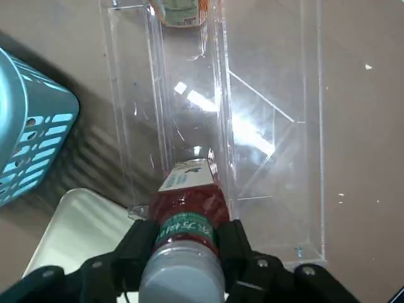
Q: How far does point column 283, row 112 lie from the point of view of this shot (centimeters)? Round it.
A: Roughly 37cm from the viewpoint.
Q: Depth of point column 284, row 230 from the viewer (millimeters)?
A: Depth: 398mm.
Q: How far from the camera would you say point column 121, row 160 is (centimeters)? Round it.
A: 38cm, roughly.
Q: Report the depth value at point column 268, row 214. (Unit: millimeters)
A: The depth is 394mm.
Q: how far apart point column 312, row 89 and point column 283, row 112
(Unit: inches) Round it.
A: 2in or so.
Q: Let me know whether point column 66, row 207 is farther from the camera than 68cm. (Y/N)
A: N.
